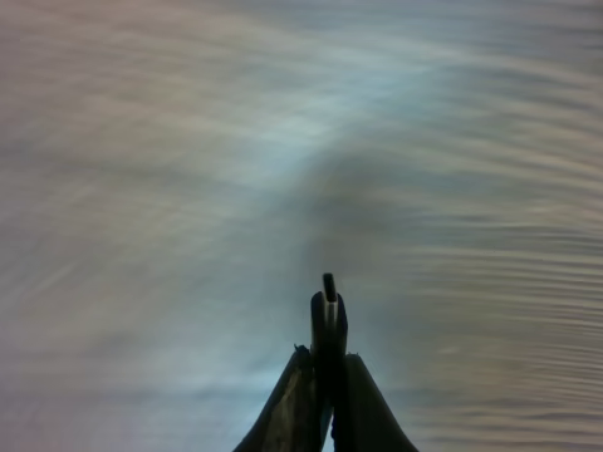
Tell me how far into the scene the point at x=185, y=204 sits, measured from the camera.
20.3cm.
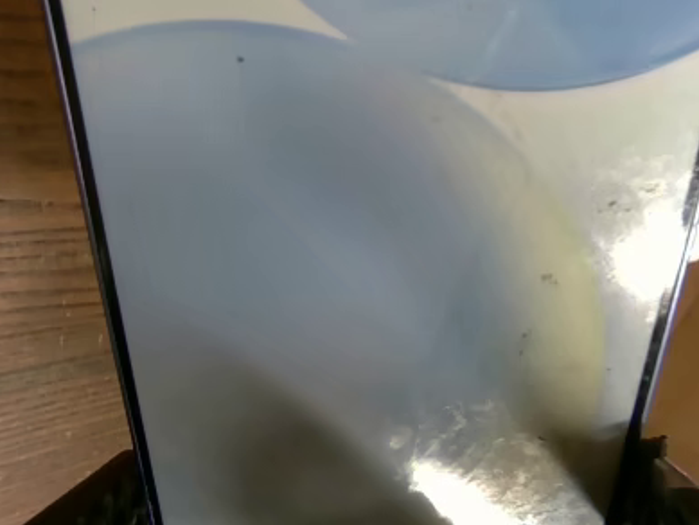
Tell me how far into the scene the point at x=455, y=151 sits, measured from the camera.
6.8cm.
